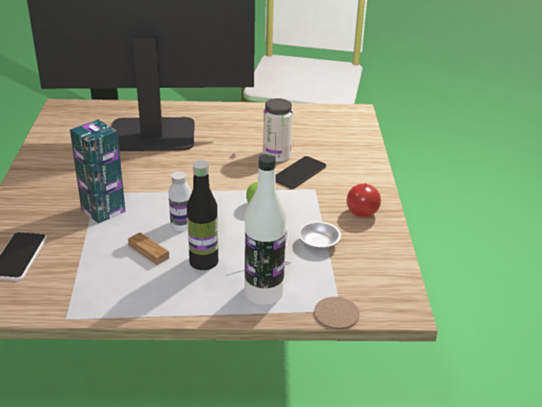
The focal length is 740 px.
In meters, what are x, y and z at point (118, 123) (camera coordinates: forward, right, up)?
(1.973, -0.410, 0.216)

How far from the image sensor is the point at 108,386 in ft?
7.32

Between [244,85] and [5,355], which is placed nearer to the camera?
[244,85]

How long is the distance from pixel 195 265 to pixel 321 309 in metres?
0.28

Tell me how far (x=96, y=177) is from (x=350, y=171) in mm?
624

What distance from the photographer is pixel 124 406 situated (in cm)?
217.2

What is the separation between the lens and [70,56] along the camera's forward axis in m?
1.80

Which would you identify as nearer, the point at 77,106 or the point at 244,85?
the point at 244,85

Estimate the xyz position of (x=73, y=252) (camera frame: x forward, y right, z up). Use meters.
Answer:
(1.522, -0.407, -0.102)

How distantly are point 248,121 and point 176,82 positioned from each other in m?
0.25

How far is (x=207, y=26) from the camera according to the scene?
5.849 ft

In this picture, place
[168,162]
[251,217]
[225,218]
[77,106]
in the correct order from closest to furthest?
[251,217], [225,218], [168,162], [77,106]

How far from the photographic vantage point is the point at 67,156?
6.046 feet

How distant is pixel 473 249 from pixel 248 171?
1359mm

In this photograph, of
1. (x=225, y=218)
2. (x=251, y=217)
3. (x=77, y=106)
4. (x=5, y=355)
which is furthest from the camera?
(x=5, y=355)

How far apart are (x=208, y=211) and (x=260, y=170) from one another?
0.19 m

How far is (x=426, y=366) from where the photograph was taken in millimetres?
2330

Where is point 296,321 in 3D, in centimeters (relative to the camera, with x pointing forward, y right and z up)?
(136.7, 4.7, -21.9)

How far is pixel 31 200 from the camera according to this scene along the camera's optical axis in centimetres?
167.6

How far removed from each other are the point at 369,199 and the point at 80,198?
2.087ft

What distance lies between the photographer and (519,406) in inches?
86.75

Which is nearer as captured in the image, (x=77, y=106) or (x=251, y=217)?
(x=251, y=217)

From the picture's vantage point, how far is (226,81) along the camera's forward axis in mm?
1867
